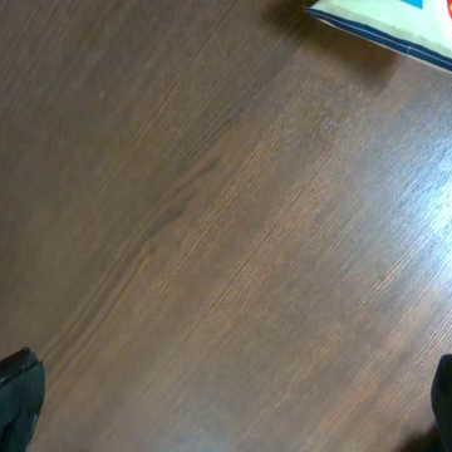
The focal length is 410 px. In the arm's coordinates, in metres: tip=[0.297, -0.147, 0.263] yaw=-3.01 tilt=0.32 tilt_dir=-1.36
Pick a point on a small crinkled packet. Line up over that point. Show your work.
Small crinkled packet: pixel (436, 30)
Where the gripper would land: (246, 230)
Gap right in the image ≈ 0.129 m
Gap up in the image ≈ 0.146 m
Image right, in the arm's axes = (cos(yaw), sin(yaw)) = (cos(-3.01), sin(-3.01)) = (-0.991, -0.131)
Image up, in the arm's axes = (-sin(yaw), cos(yaw)) = (0.131, -0.991)
Move = gap right × image right + gap up × image up = 0.129 × (-0.991, -0.131) + 0.146 × (0.131, -0.991) = (-0.109, -0.162) m
Target = tip + move = (0.297, -0.147) + (-0.109, -0.162) = (0.188, -0.309) m
Length of the move = √((-0.109)² + (-0.162)²) = 0.195 m
Already lined up (within 0.02 m)? 0.195 ≥ 0.02, so no
